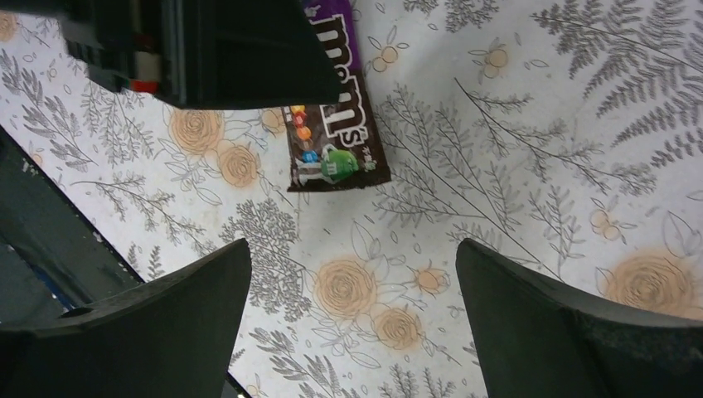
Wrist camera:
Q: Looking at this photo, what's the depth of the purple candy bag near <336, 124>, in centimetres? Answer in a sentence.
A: The z-distance from the camera to the purple candy bag near <336, 124> is 20.4 centimetres.
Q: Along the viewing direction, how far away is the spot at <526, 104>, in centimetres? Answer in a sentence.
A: The distance from the camera to the spot at <526, 104> is 19.9 centimetres.
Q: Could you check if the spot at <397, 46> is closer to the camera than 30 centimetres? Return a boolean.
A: True
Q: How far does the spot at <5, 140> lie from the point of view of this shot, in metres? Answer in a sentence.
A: The camera sees the spot at <5, 140> at a depth of 0.272 metres.
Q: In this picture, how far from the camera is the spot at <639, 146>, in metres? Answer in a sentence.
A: The range from the camera to the spot at <639, 146> is 0.190 metres.
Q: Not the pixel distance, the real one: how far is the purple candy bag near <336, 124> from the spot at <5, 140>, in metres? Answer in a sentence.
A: Measured point to point, the purple candy bag near <336, 124> and the spot at <5, 140> are 0.266 metres apart.
